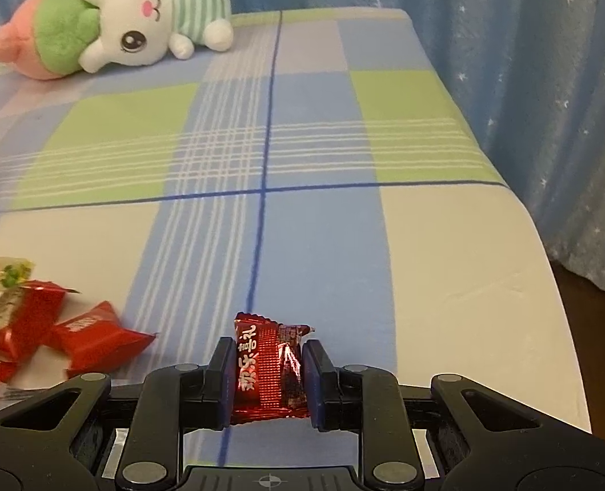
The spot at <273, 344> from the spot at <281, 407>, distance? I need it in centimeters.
2
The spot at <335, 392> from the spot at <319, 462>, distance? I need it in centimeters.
9
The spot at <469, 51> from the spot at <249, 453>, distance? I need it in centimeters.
75
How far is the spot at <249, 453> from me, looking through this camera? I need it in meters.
0.17
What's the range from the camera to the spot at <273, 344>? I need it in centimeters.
14
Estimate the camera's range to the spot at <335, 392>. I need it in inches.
4
